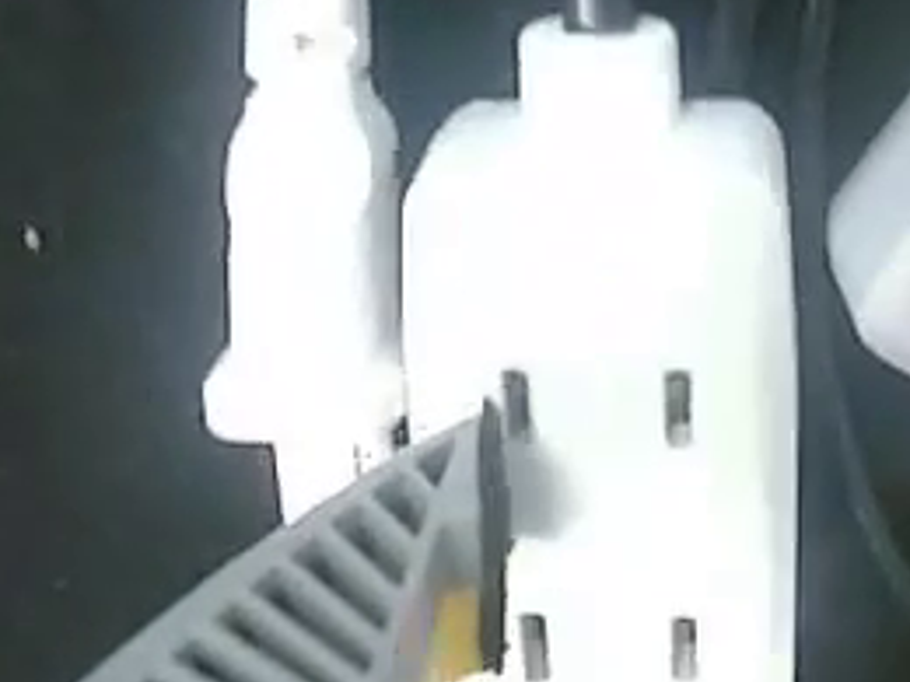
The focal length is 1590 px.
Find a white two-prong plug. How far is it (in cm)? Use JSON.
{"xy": [306, 382], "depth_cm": 12.8}
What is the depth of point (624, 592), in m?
0.131
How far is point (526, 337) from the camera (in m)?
0.123
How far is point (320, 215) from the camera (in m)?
0.122
